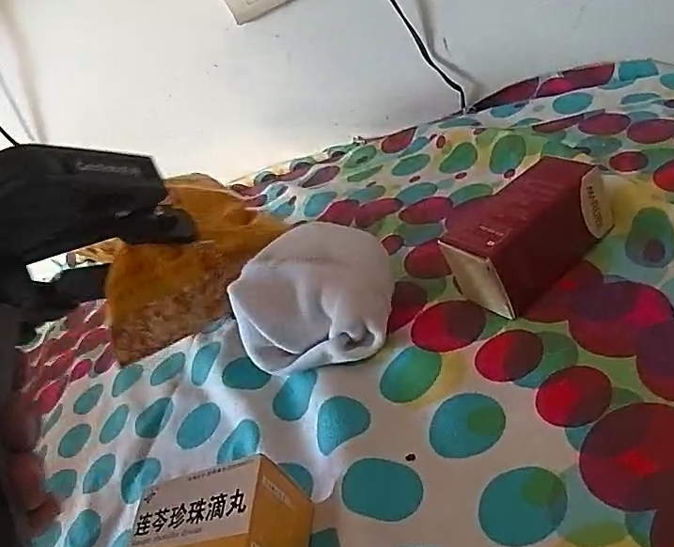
<question>Is pixel <1, 185> at a shallower depth than pixel <574, 255>? Return a boolean.</question>
<answer>True</answer>
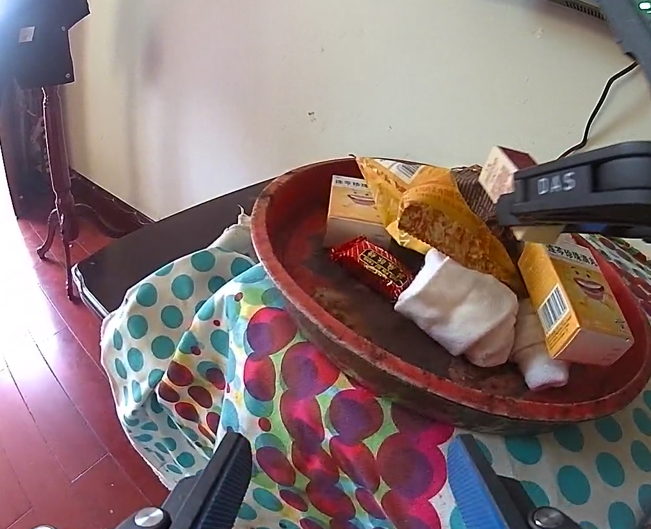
<question>Is pixel <142, 105> at a shallower depth than pixel <463, 140>? Return a boolean.</question>
<answer>False</answer>
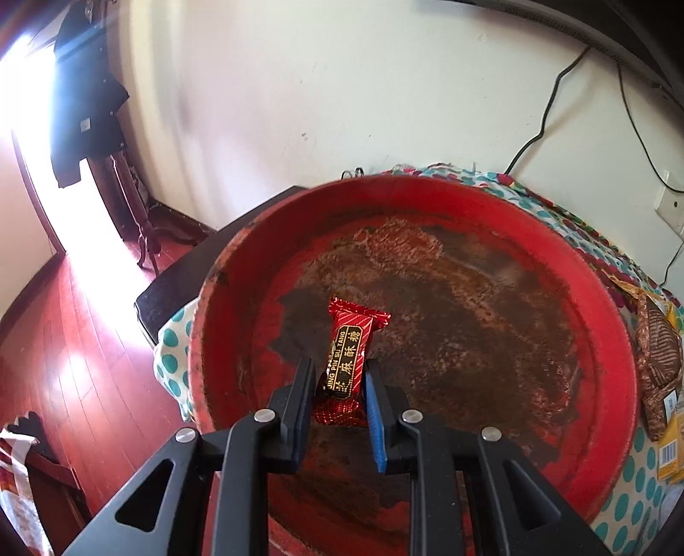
<question>Is pixel <209, 410> at a shallower depth than pixel <283, 210>? Return a boolean.</question>
<answer>True</answer>
